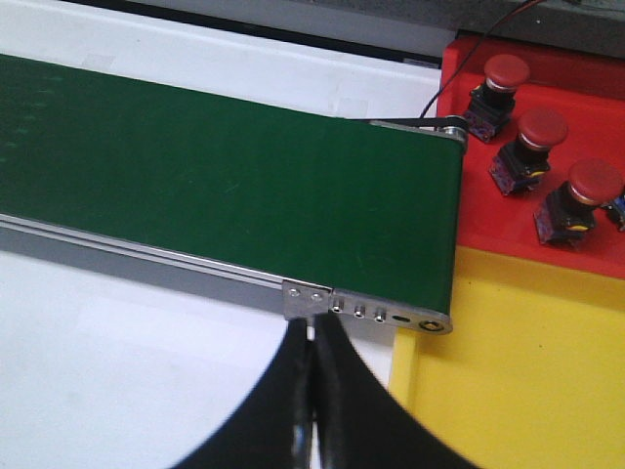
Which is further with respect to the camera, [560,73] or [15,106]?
[560,73]

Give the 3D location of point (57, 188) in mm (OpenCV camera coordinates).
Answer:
(-182, -25, 350)

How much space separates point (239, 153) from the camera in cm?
37.1

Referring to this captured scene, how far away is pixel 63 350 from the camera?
0.36m

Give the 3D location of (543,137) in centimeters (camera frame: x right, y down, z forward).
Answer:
(18.3, -6.7, 37.8)

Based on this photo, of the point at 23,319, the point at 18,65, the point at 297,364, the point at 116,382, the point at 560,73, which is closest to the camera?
the point at 297,364

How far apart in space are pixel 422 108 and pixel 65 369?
0.40m

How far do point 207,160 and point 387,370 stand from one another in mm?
207

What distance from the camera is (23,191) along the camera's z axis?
34.7 centimetres

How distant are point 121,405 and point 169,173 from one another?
168 millimetres

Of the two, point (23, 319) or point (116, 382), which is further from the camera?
point (23, 319)

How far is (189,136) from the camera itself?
1.242ft

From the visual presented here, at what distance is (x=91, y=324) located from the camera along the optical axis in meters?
0.37

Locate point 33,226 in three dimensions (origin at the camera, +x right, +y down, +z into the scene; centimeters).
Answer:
(-19.1, 0.2, 33.7)

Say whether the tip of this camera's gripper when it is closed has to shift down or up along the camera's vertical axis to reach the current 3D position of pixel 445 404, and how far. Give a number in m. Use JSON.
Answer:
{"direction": "down", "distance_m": 0.096}

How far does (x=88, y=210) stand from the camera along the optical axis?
341 mm

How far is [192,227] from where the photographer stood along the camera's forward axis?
336 millimetres

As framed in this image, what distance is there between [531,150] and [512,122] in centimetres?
10.4

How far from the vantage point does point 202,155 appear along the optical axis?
36.9 cm

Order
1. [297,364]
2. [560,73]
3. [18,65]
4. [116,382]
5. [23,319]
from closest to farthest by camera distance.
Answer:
[297,364] → [116,382] → [23,319] → [18,65] → [560,73]

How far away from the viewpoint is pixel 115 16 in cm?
56.7

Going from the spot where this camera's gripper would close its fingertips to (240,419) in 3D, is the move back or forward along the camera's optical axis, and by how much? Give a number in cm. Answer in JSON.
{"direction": "back", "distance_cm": 4.3}

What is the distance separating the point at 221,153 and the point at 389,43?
270mm

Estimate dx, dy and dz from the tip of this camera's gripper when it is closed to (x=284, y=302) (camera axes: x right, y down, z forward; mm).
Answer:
(-21, 25, 229)

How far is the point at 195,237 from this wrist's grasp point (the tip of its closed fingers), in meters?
0.23

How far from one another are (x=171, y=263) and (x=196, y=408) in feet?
0.34

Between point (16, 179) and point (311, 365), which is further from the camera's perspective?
point (16, 179)
